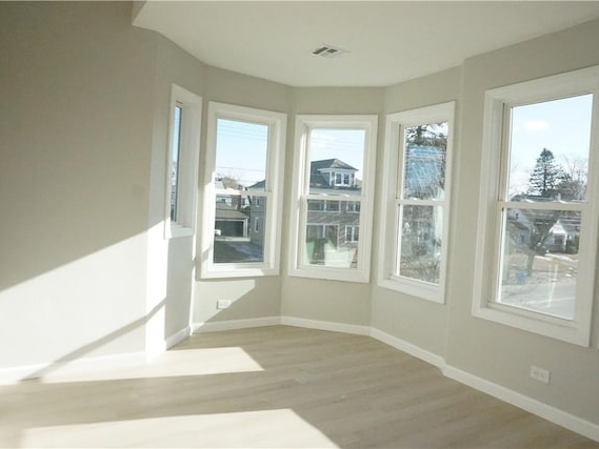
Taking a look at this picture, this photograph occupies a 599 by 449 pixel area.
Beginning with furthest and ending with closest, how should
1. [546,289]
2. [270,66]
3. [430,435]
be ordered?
[270,66], [546,289], [430,435]

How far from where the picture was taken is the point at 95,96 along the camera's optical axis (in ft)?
11.1

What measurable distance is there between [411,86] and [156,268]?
2.97 metres

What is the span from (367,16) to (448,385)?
2839 millimetres

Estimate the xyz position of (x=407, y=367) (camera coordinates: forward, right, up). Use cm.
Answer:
(395, 95, -125)

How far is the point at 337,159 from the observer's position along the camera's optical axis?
5.02 meters

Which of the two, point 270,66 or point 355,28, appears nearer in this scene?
point 355,28

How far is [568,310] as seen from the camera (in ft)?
10.1

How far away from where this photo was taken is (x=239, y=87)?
15.3 ft

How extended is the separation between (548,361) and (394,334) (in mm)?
1676

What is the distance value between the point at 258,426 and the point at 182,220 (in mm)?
2288

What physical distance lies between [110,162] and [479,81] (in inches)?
118

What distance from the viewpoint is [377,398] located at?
3.25m

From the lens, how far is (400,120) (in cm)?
459

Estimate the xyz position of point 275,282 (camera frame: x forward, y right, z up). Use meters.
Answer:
(5.08, -0.27, -0.65)

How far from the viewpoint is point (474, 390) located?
3509 mm

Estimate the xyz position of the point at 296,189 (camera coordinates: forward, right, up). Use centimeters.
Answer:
(502, -4, 39)

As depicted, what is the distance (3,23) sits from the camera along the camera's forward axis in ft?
10.2

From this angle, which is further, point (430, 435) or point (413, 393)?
point (413, 393)

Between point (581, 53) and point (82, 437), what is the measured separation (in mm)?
3868

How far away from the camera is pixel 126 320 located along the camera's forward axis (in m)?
3.58

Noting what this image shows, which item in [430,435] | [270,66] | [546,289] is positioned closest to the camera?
[430,435]

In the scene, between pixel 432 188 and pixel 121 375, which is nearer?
pixel 121 375
